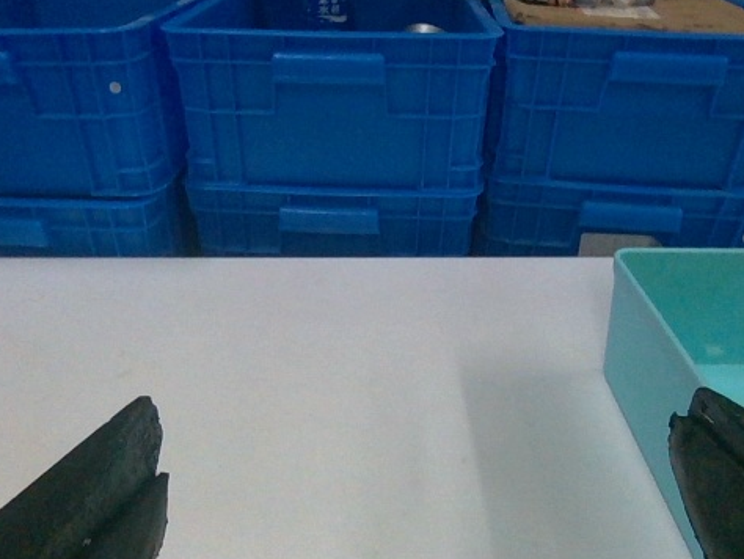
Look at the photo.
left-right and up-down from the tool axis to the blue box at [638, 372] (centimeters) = right by 17, down by 20
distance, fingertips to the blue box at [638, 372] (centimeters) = 36
